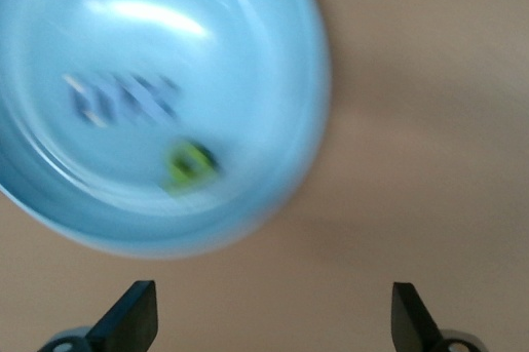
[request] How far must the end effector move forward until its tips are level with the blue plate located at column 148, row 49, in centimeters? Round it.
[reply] roughly 6 centimeters
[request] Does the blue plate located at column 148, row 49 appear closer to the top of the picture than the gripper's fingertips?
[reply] yes
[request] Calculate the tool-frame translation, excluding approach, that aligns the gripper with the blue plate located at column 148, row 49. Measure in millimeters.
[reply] left: 70 millimeters, up: 114 millimeters
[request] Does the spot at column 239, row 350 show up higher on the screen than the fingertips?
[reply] no
